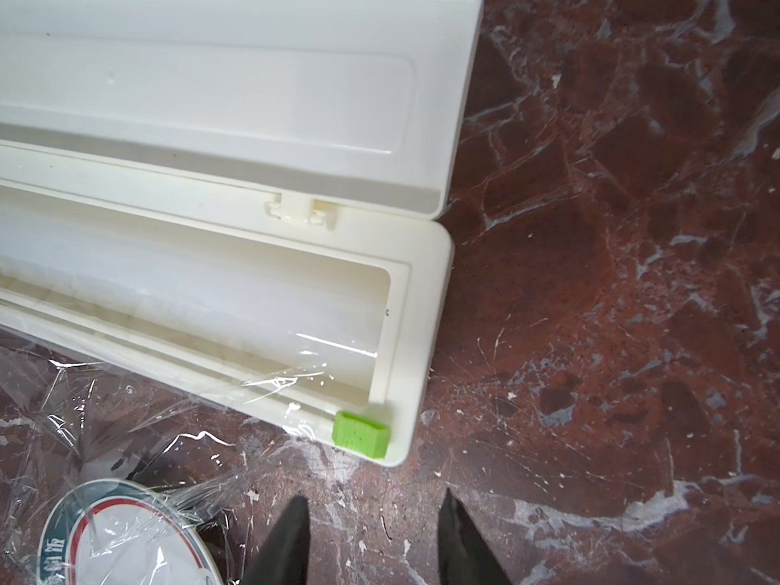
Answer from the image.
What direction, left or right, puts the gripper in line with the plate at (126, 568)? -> left
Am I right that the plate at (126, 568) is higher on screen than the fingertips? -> no
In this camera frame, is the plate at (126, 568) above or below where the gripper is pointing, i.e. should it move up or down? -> down
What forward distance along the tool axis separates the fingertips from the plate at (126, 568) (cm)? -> 10.4 cm
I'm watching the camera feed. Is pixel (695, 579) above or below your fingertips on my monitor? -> below
